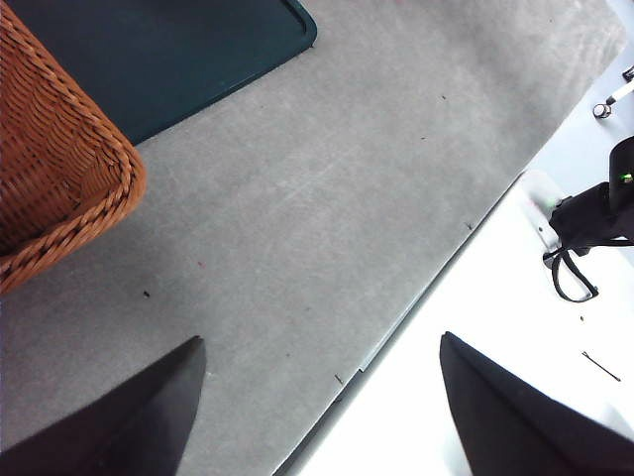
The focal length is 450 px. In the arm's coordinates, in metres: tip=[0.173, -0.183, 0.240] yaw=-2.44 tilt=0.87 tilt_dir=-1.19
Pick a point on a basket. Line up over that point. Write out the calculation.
Basket: pixel (71, 173)
Spot straight below the gripper: (212, 414)
Offset right in the image: about -0.114 m
Offset up in the image: about 0.146 m
Image right, in the arm's axes = (cos(yaw), sin(yaw)) = (cos(-2.44), sin(-2.44)) = (-0.764, -0.645)
Image up, in the arm's axes = (-sin(yaw), cos(yaw)) = (0.645, -0.764)
Move = offset right * image right + offset up * image up = -0.114 * (-0.764, -0.645) + 0.146 * (0.645, -0.764) = (0.181, -0.038) m
Goal = tip + move = (0.173, -0.183) + (0.181, -0.038) = (0.354, -0.221) m
Distance to move = sqrt(0.181^2 + (-0.038)^2) = 0.185 m
Already lined up (within 0.02 m)? 0.185 >= 0.02, so no
